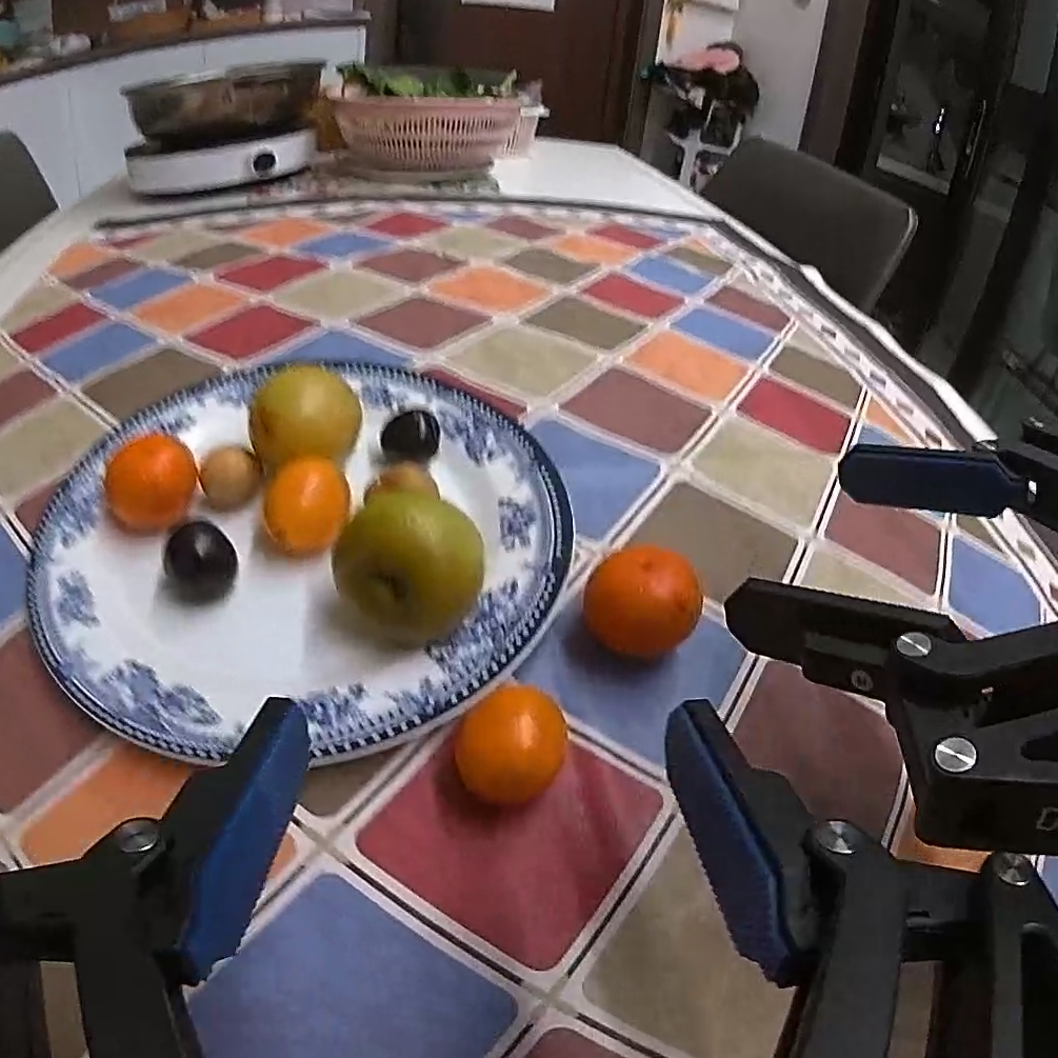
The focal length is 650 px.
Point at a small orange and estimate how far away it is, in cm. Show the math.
Pixel: (511, 741)
Endpoints: (462, 787), (560, 708)
Size in the image = √((560 - 462)² + (787 - 708)²) = 126 px
Real size ≈ 3.5 cm
Depth = focal length · real size / size in the image = 650 · 3.5 / 126 = 18.1 cm
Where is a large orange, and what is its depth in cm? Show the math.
Pixel: (642, 599)
Endpoints: (616, 655), (669, 548)
Size in the image = √((669 - 616)² + (655 - 548)²) = 119 px
Real size ≈ 4.0 cm
Depth = focal length · real size / size in the image = 650 · 4.0 / 119 = 21.8 cm
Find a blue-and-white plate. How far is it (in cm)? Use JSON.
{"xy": [126, 681], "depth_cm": 18.3}
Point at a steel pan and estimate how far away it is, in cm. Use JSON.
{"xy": [224, 103], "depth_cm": 54.9}
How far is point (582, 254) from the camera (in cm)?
52.0
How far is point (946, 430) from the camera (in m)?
0.38
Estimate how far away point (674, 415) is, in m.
0.34
